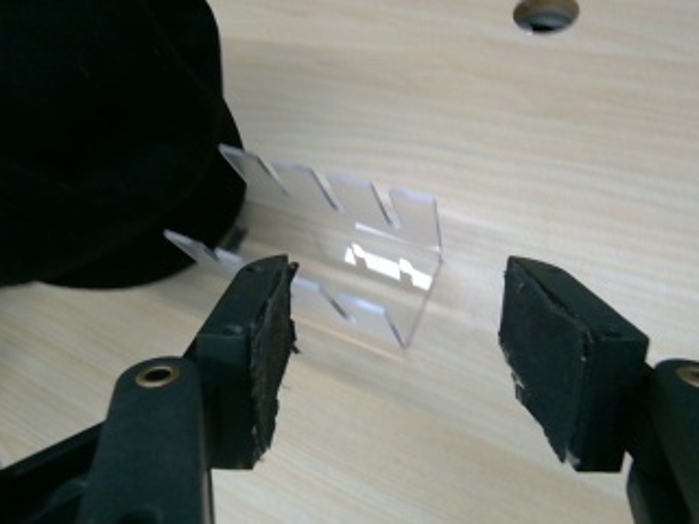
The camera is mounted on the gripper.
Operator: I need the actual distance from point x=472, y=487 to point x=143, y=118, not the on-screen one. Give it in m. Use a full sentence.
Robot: In the real scene, point x=472, y=487 and point x=143, y=118 are separated by 0.246 m, point to point.
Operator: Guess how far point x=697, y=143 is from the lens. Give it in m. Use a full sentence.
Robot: Along the camera's viewing axis, point x=697, y=143 is 0.301 m out.
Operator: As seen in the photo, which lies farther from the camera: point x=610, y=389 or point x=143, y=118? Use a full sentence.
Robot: From the camera's viewpoint, the farther of point x=610, y=389 and point x=143, y=118 is point x=143, y=118.
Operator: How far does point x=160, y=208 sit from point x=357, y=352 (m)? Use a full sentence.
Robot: Taking depth into account, point x=357, y=352 and point x=160, y=208 are 0.141 m apart.
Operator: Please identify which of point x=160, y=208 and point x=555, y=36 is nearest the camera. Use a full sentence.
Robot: Comparing point x=160, y=208 and point x=555, y=36, the smaller distance from the camera belongs to point x=160, y=208.
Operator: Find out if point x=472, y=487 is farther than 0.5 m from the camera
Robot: No
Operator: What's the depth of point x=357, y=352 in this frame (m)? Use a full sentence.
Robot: The camera sees point x=357, y=352 at a depth of 0.295 m.
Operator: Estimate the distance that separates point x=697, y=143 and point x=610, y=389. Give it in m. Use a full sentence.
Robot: The direct distance between point x=697, y=143 and point x=610, y=389 works out to 0.309 m.
